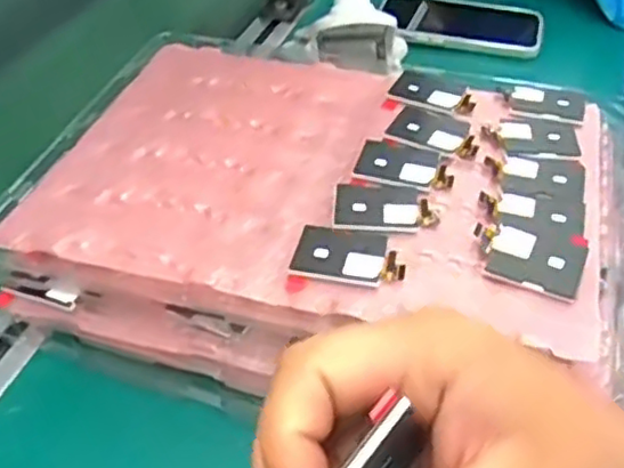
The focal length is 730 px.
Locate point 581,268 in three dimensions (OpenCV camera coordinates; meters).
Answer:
(0.137, 0.018, 0.367)

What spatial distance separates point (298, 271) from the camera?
1.220 feet

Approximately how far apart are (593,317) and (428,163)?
0.135m

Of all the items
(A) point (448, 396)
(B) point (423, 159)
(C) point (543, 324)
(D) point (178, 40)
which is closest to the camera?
(A) point (448, 396)

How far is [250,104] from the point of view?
49.3cm

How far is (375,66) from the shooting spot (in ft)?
1.924

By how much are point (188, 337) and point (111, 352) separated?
4.7 cm

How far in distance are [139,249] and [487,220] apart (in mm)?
189

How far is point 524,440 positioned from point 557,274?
195 mm

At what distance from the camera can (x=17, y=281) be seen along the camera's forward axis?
1.327 feet

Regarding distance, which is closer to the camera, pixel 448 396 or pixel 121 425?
pixel 448 396

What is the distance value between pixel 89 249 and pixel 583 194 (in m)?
0.275

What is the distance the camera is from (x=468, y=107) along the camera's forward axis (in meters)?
0.480

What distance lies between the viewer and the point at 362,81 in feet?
1.664

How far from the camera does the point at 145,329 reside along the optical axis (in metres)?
0.393

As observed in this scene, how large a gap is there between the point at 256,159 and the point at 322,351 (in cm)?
28.2

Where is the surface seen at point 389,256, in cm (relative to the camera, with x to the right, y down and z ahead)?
(4.0, 1.1, 37.6)

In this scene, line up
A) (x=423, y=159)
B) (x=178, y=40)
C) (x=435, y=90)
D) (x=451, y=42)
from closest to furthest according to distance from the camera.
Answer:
(x=423, y=159) → (x=435, y=90) → (x=178, y=40) → (x=451, y=42)

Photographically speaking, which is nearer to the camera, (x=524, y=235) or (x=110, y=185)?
(x=524, y=235)

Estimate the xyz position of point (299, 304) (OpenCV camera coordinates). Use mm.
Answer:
(-6, 35, 361)

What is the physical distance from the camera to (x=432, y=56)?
0.640 metres

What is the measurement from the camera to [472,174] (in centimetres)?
43.1

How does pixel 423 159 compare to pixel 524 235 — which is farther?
pixel 423 159
